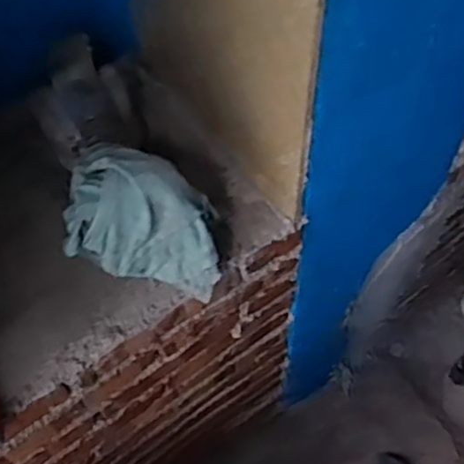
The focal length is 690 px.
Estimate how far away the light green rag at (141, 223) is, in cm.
69.9
